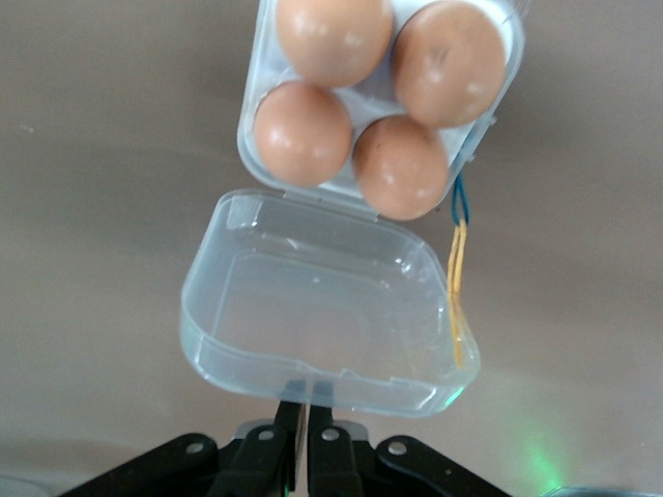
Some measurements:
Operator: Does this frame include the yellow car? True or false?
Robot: false
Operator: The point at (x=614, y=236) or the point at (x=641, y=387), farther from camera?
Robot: the point at (x=641, y=387)
